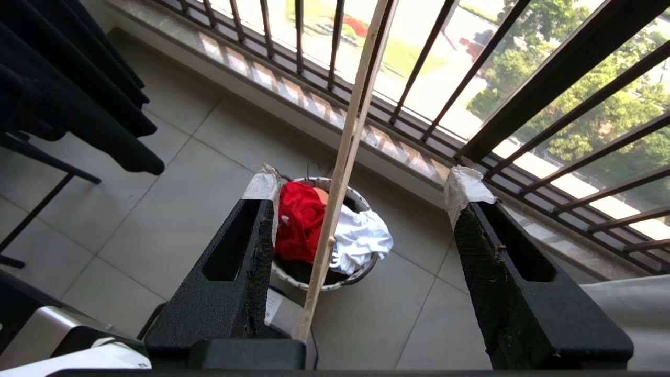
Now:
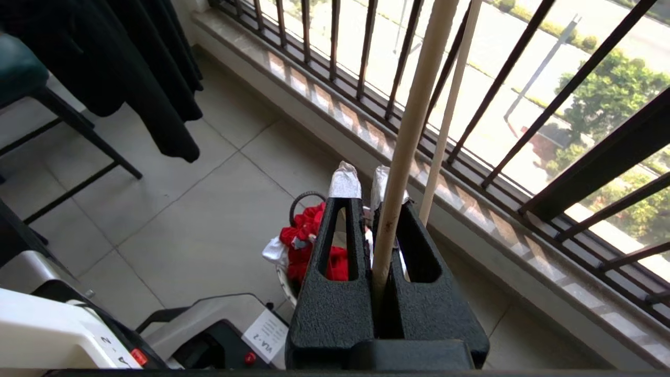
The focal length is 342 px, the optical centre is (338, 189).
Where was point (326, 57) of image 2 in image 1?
[260, 32]
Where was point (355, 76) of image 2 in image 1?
[292, 49]
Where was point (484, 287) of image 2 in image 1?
[436, 220]
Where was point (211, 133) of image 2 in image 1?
[160, 124]
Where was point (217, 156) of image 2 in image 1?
[171, 146]
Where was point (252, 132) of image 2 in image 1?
[200, 115]
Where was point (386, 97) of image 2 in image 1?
[326, 67]
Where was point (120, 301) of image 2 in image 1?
[117, 301]
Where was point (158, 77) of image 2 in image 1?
[107, 105]
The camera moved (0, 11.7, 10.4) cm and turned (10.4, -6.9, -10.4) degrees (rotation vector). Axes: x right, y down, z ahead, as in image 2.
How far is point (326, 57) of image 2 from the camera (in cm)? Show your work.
Same point in image 1: (260, 32)
Lens distortion: small
With the camera's turn undone = (260, 32) rotated by (-10.4, 6.9, 10.4) degrees = (328, 97)
Disparity in y = 97 − 57 = 40 px
Pixels from centre = 97 − 189 = -92 px
Depth = (focal length × move down − pixels from centre × move ahead) ÷ disparity = (342 × 11.7 − (-92) × 10.4) ÷ 40 = (4001.4 − (-956.8)) ÷ 40 = 4958.2 ÷ 40 = 124.0 cm
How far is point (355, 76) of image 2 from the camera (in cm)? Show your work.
Same point in image 1: (292, 49)
Lens distortion: small
With the camera's turn undone = (292, 49) rotated by (-10.4, 6.9, 10.4) degrees = (354, 115)
Disparity in y = 115 − 76 = 39 px
Pixels from centre = 115 − 189 = -74 px
Depth = (focal length × move down − pixels from centre × move ahead) ÷ disparity = (342 × 11.7 − (-74) × 10.4) ÷ 39 = (4001.4 − (-769.6)) ÷ 39 = 4771 ÷ 39 = 122.3 cm
